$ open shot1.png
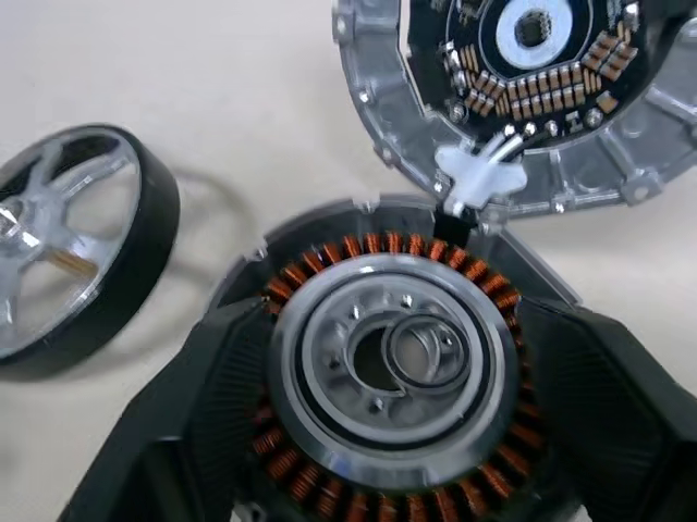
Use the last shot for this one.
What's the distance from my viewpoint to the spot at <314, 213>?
Maybe 125 mm.
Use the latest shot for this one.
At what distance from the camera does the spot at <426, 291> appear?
Somewhere near 114 mm.
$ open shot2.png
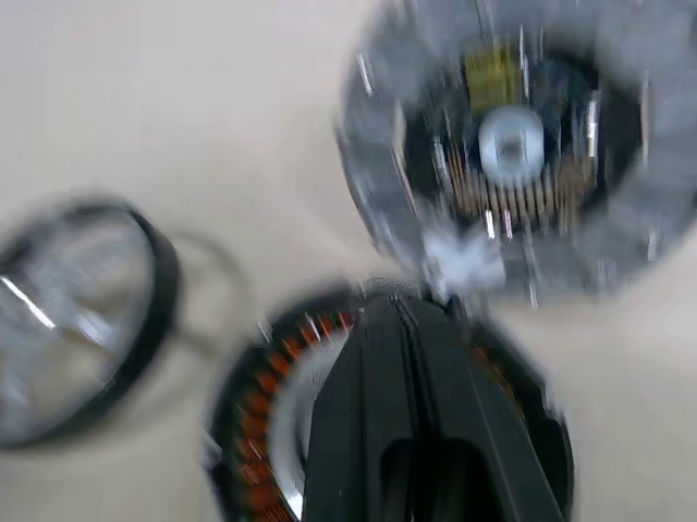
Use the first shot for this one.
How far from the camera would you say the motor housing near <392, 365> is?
103 mm from the camera.
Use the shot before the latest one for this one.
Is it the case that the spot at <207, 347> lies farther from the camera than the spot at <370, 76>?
no
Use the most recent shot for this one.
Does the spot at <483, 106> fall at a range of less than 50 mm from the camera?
no
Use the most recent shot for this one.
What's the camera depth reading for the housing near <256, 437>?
Looks like 114 mm.
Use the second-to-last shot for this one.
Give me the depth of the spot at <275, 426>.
Maybe 97 mm.
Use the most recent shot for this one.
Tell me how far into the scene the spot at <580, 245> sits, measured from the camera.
The depth is 114 mm.
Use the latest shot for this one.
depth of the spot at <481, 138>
115 mm from the camera.
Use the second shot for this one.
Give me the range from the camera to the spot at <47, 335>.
I'd say 158 mm.
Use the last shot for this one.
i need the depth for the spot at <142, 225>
It's about 142 mm away.
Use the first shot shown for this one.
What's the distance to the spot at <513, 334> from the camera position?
Looks like 108 mm.
